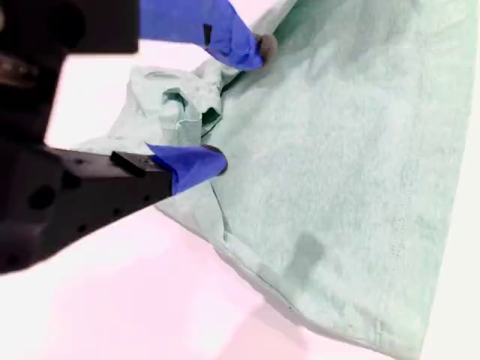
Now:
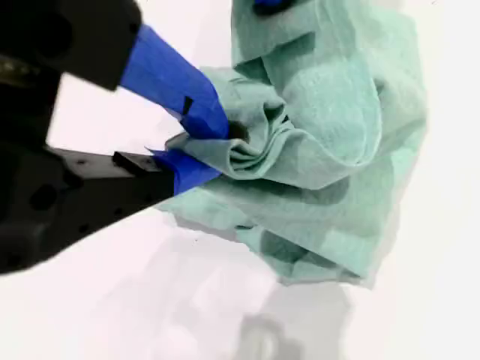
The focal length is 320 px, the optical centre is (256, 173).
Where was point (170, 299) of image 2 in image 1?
[126, 270]
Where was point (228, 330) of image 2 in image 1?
[171, 300]
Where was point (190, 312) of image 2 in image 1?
[141, 282]
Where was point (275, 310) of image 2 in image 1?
[219, 283]
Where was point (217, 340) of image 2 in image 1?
[158, 308]
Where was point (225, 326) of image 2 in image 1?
[169, 296]
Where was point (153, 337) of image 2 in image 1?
[96, 304]
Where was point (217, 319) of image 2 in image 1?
[164, 290]
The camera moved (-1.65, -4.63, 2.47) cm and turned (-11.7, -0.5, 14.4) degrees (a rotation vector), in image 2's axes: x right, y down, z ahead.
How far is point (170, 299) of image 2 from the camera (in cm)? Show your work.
Match in image 1: (126, 270)
Lens distortion: too large to triangulate
Depth: about 22.1 cm
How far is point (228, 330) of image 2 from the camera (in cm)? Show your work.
Match in image 1: (171, 300)
Lens distortion: too large to triangulate
Depth: about 18.9 cm
